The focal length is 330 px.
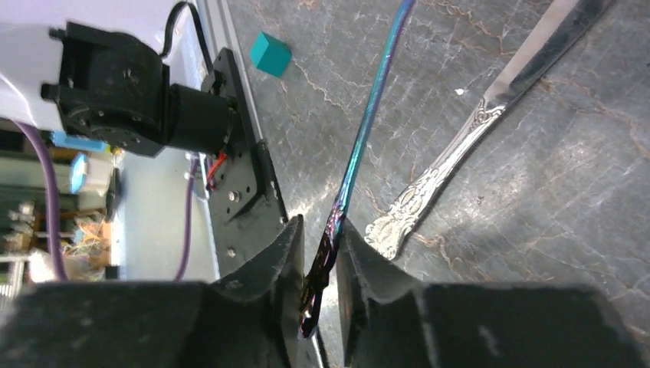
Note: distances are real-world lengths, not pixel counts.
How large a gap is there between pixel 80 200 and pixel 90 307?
4105mm

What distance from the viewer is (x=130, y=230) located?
0.614m

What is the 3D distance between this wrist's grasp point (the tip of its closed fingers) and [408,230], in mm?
62

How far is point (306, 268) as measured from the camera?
0.248m

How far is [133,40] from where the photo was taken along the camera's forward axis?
26.2cm

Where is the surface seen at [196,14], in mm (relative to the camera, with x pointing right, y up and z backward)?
(-181, 243, -469)

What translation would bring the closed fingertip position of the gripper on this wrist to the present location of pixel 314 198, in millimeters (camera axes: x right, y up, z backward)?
(-5, 6, -103)

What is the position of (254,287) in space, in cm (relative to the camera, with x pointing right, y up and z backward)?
(-1.5, -2.2, -7.2)

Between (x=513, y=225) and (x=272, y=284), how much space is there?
12.4 cm

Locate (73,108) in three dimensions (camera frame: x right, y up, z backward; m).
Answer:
(-0.178, 0.055, -0.234)

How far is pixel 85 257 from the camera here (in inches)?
101.24

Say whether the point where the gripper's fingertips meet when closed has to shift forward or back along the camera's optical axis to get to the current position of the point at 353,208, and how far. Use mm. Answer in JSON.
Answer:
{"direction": "forward", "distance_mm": 72}

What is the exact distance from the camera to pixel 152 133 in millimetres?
282

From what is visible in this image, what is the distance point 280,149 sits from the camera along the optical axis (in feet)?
0.960

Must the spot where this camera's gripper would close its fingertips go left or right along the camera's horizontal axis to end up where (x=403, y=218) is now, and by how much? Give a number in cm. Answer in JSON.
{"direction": "right", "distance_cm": 4.7}

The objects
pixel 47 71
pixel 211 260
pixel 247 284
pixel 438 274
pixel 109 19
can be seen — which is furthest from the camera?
pixel 109 19

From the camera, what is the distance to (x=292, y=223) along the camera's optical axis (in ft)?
0.435

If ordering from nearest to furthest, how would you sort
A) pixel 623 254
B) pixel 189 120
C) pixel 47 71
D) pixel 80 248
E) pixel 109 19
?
pixel 623 254 → pixel 47 71 → pixel 189 120 → pixel 109 19 → pixel 80 248

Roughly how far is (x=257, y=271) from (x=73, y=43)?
26.1 cm

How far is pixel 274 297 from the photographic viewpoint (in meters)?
0.061

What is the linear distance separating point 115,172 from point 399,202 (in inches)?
29.26

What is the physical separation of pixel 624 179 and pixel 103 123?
12.23 inches

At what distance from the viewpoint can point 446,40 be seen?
0.185m

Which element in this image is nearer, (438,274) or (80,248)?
(438,274)

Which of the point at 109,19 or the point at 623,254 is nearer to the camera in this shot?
the point at 623,254

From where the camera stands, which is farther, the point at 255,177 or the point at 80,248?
the point at 80,248

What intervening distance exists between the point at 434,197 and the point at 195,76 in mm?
399
